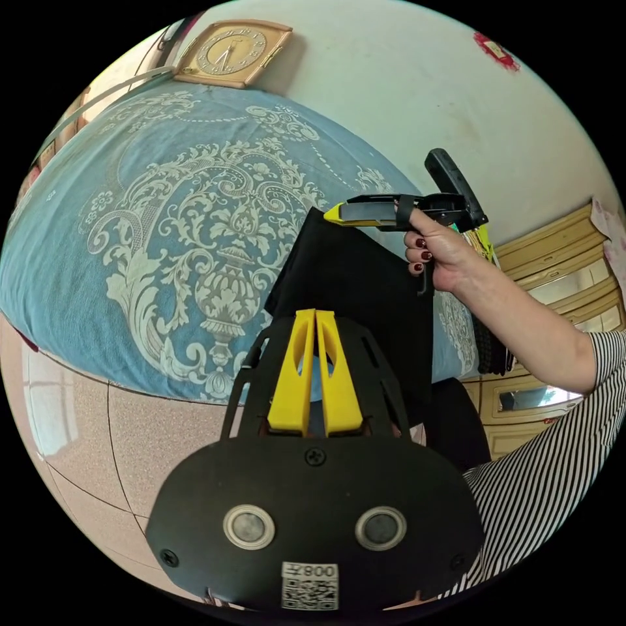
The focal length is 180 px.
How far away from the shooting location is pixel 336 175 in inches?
18.82

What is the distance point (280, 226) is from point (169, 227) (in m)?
0.20

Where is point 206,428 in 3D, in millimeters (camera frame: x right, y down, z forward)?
(-533, 529, 695)

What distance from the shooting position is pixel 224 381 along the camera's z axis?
21.6 centimetres

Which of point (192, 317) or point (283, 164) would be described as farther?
point (283, 164)

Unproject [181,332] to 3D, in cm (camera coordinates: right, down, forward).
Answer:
(-16.9, 1.6, 19.2)

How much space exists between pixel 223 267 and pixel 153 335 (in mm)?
136

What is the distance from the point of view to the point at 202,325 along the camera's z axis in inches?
8.21

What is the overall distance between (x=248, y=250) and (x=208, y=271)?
0.241 ft

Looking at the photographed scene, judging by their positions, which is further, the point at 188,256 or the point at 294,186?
the point at 294,186

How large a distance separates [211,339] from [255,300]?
0.09 metres

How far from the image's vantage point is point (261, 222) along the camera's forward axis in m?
0.30

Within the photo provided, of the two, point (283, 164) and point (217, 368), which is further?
point (283, 164)

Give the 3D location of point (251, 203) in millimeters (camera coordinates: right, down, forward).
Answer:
(-123, -218, 293)

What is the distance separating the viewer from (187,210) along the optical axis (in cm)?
22.3

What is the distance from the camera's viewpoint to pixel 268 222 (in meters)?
0.30

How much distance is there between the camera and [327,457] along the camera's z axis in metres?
0.05

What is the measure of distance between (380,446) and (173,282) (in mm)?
275

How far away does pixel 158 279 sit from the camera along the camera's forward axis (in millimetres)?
187

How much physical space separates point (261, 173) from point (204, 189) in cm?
14.5

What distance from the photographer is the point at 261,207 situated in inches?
11.93
